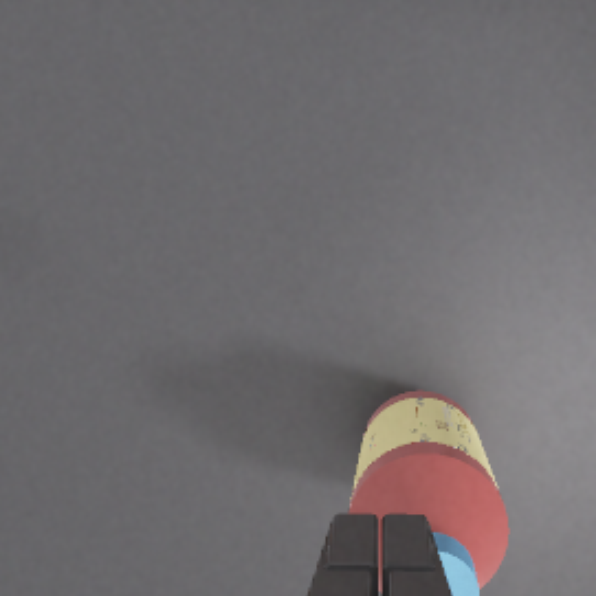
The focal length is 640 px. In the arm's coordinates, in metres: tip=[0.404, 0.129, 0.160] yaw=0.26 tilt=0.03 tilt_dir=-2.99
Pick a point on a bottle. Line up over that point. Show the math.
Bottle: at (434, 484)
Where the gripper would land: (394, 358)
Gap right in the picture ≈ 0.017 m
Gap up in the picture ≈ -0.024 m
Picture right, in the arm's axes = (cos(yaw), sin(yaw)) = (cos(0.26), sin(0.26)) = (0.966, 0.257)
Picture up, in the arm's axes = (-sin(yaw), cos(yaw)) = (-0.257, 0.966)
Move = gap right * picture right + gap up * picture up = 0.017 * (0.966, 0.257) + (-0.024) * (-0.257, 0.966) = (0.023, -0.019) m
New position = tip + move = (0.404, 0.129) + (0.023, -0.019) = (0.427, 0.110) m
Length of the move = sqrt(0.023^2 + (-0.019)^2) = 0.030 m
Already lined up (within 0.02 m)? 0.030 >= 0.02, so no
